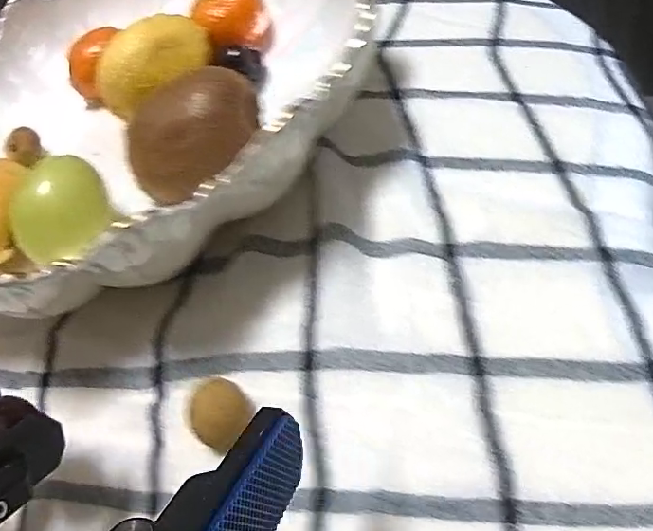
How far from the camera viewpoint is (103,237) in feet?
0.564

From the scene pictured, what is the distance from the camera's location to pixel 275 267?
240 mm

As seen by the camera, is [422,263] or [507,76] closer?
[422,263]

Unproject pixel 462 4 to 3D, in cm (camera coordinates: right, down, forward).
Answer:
(7.9, -16.8, 34.2)

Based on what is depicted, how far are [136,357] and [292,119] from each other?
11.4cm

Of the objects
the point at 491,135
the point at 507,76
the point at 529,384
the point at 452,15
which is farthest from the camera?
the point at 452,15

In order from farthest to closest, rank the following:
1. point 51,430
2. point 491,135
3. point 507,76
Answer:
point 507,76 → point 491,135 → point 51,430

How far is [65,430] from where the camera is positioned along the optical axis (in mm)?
216

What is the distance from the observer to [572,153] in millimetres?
247

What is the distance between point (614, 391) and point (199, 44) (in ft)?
0.821

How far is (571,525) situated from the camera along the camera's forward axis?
0.155m

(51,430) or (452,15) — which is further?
(452,15)

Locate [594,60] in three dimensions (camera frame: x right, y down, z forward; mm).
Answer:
(145, -117, 287)

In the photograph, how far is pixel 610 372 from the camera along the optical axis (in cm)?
18.2

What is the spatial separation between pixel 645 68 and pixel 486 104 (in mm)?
686

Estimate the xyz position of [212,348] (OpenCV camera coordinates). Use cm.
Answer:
(-4.5, 3.1, 22.4)

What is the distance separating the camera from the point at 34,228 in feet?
0.748

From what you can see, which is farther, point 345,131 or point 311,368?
point 345,131

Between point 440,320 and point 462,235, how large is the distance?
4.1 centimetres

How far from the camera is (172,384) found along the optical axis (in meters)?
0.218

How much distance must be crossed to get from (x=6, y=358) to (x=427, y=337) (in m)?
0.195

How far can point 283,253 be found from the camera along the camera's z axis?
0.244m

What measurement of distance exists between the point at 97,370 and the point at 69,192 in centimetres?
7.2
